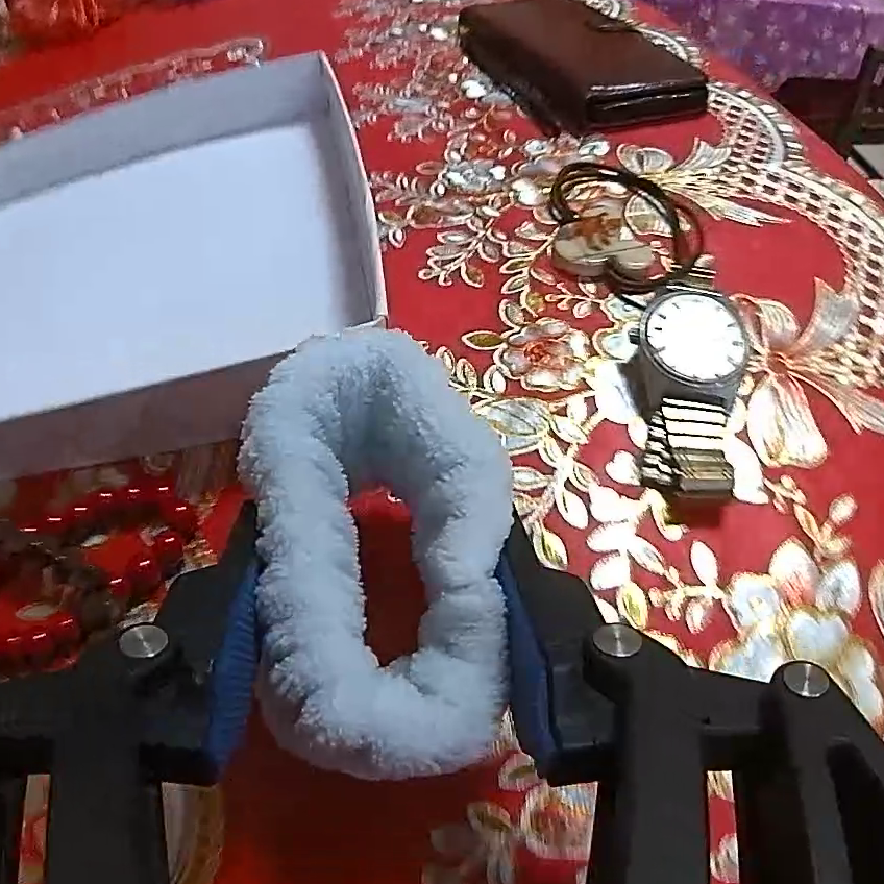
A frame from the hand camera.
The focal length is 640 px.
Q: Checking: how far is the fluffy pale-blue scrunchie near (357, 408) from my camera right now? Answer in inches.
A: approximately 4.7 in
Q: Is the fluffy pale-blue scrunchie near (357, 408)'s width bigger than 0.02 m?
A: yes
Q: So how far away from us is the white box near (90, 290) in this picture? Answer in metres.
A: approximately 0.250 m
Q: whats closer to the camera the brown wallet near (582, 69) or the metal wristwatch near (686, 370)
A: the metal wristwatch
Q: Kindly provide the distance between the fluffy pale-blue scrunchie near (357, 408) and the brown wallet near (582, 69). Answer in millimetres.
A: approximately 249 mm
